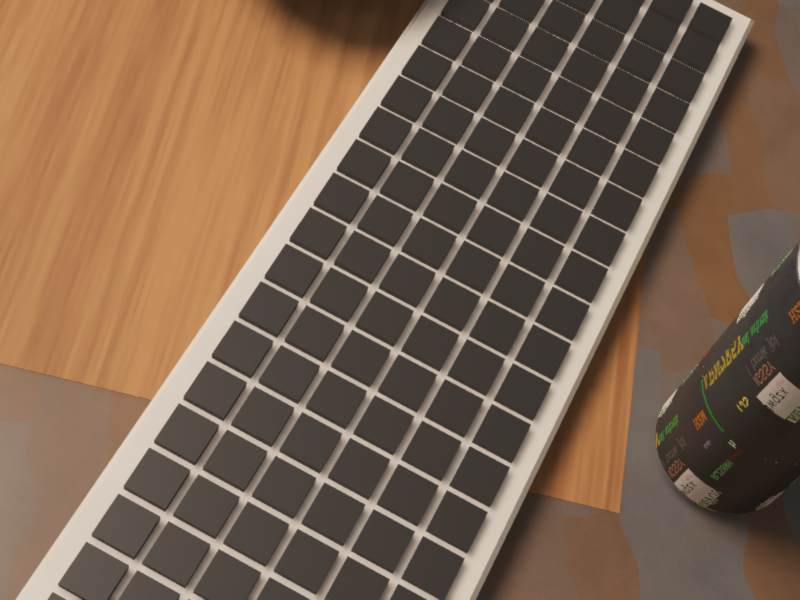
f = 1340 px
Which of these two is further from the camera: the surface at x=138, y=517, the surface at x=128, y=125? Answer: The surface at x=128, y=125
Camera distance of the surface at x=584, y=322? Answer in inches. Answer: About 20.0 in
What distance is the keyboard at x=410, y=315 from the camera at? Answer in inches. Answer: About 19.4 in
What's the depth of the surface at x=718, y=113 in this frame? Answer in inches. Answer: About 23.2 in
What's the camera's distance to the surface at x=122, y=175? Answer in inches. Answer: About 20.5 in
